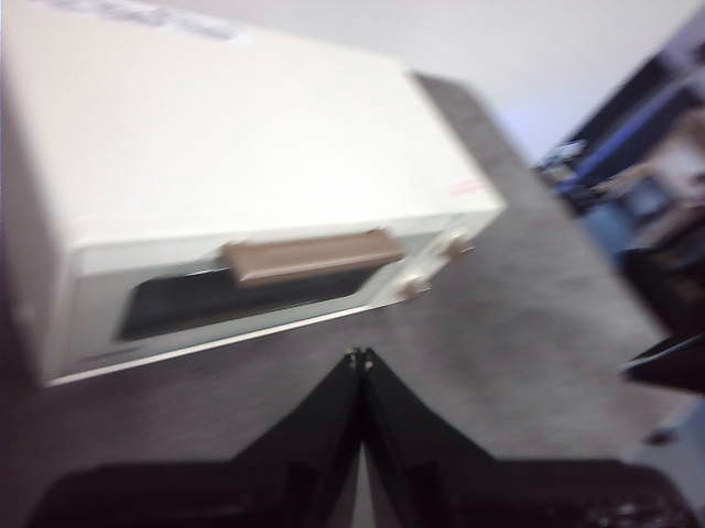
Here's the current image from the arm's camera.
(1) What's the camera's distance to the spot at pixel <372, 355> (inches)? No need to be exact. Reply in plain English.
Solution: The spot at pixel <372, 355> lies at roughly 5 inches from the camera.
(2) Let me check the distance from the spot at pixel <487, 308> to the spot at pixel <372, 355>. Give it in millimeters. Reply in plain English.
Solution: The estimated distance from the spot at pixel <372, 355> to the spot at pixel <487, 308> is 597 millimeters.
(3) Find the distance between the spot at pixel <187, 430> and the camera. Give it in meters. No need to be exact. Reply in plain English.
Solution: Relative to the camera, the spot at pixel <187, 430> sits at a depth of 0.41 meters.
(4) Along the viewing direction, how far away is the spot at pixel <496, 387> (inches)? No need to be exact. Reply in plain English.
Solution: From where the picture was taken, the spot at pixel <496, 387> is about 24 inches away.
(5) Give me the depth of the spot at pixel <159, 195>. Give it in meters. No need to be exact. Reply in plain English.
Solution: Seen from the camera, the spot at pixel <159, 195> lies at a depth of 0.28 meters.
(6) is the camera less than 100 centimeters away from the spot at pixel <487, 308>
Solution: yes
